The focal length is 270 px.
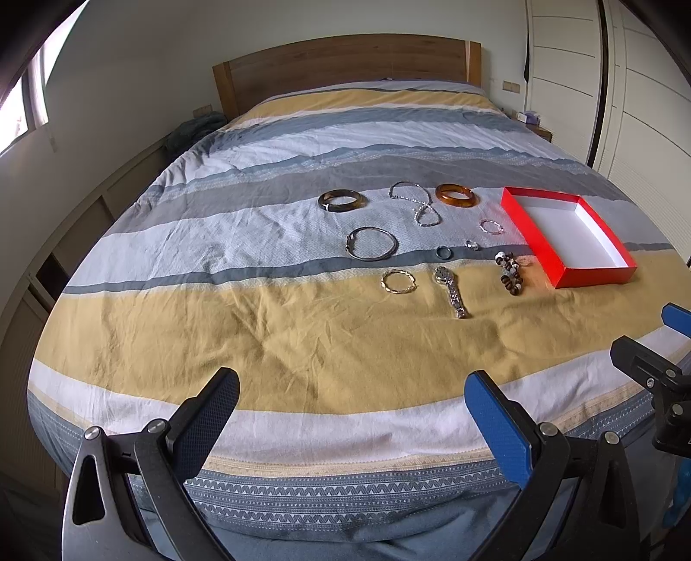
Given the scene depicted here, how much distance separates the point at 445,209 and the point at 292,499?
43.8cm

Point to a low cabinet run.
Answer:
(55, 241)

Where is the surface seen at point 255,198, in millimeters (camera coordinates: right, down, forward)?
(-199, -199, 504)

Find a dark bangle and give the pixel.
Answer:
(341,201)

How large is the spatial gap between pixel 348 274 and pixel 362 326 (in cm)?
8.1

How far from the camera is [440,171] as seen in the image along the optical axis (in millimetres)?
508

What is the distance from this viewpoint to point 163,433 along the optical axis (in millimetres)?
56

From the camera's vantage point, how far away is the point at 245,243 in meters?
0.40

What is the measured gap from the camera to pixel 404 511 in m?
0.15

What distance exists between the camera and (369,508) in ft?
0.48

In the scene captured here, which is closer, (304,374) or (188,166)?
(304,374)

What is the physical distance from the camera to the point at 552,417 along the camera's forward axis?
179 mm

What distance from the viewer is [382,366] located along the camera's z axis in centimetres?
24.0

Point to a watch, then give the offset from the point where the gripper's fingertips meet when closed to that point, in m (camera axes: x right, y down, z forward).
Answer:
(451, 291), offset (0.115, -0.038, 0.160)

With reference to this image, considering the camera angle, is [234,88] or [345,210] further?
[234,88]

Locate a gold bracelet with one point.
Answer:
(398, 281)

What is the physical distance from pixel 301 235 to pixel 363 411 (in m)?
0.27

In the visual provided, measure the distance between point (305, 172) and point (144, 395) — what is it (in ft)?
1.77

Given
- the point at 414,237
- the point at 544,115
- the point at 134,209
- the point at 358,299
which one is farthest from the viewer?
the point at 544,115

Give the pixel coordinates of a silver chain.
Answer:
(415, 197)

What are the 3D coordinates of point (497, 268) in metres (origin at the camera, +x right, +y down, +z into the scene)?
(0.189, -0.033, 0.309)

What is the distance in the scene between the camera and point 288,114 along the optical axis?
3.686 feet

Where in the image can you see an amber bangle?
(456,195)
